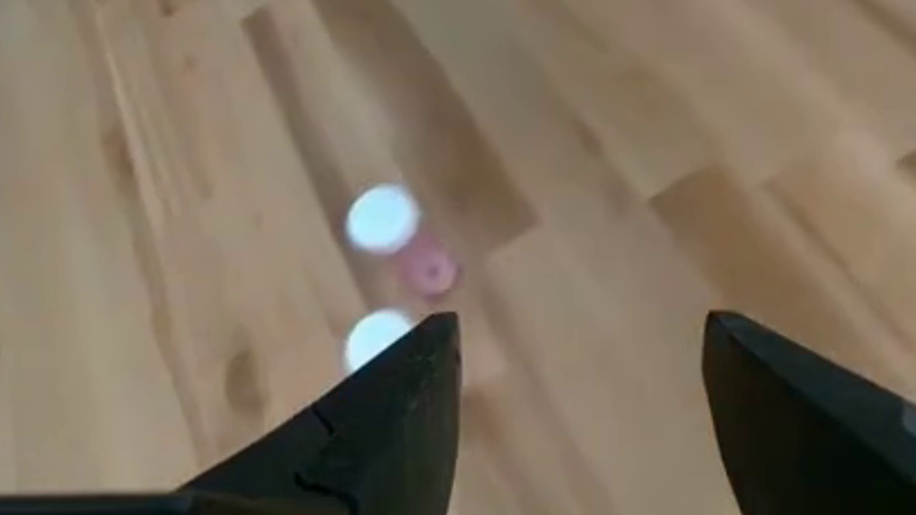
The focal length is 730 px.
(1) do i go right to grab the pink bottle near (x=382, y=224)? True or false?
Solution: False
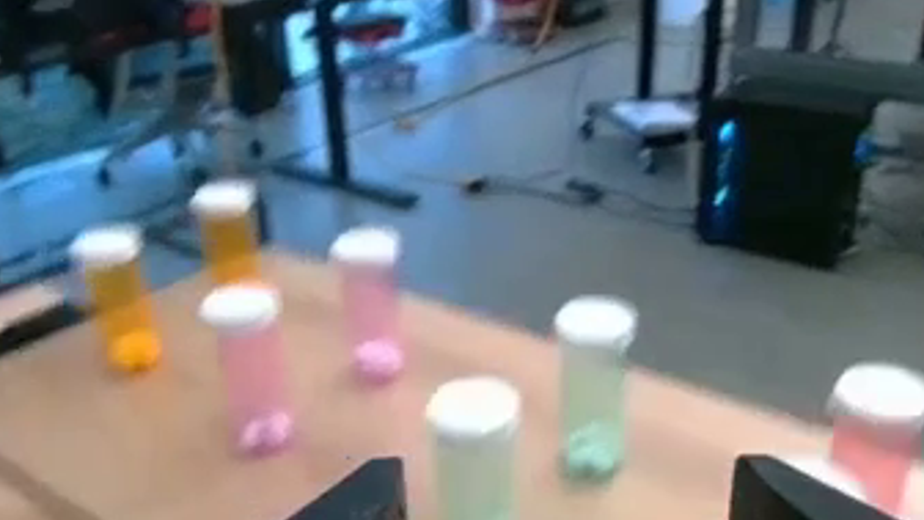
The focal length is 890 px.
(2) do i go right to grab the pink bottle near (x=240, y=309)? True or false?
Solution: False
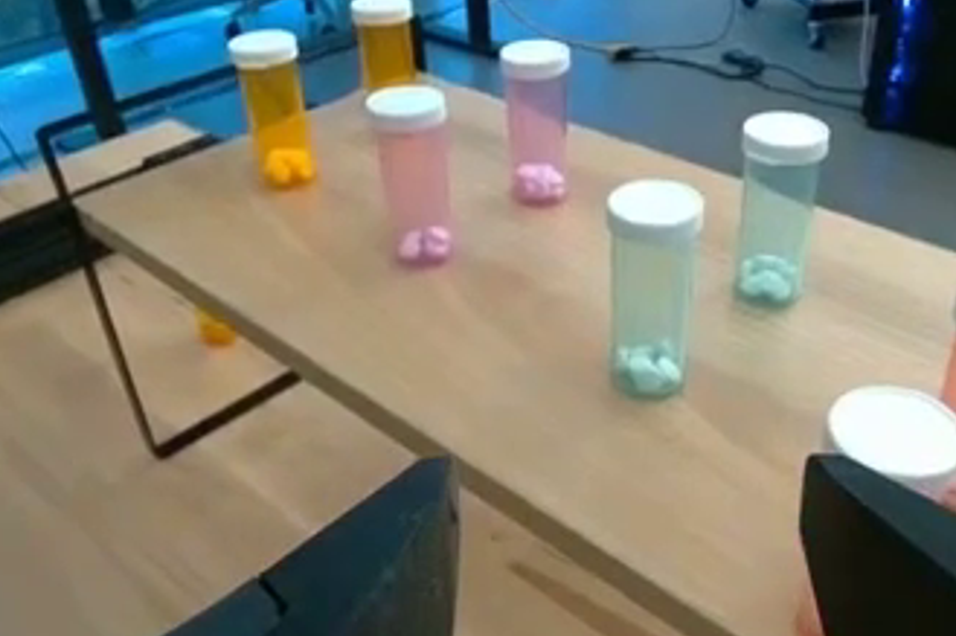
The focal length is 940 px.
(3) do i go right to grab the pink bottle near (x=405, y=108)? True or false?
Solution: False
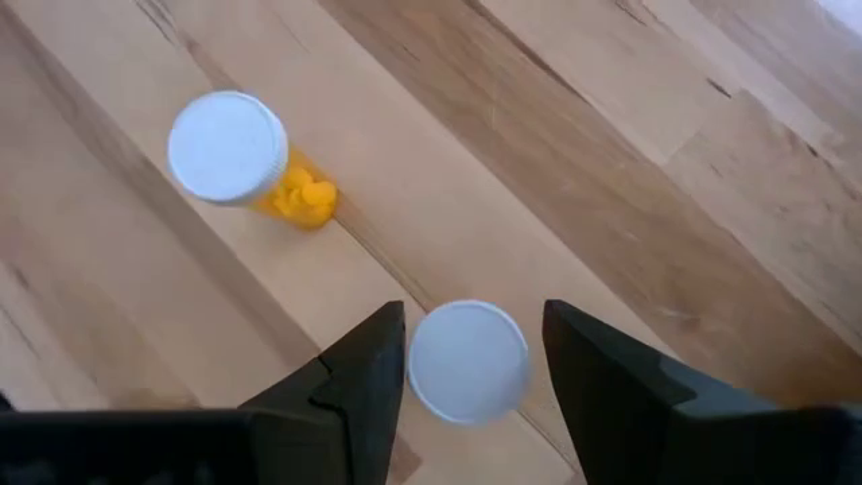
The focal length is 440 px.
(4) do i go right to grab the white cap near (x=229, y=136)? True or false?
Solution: False
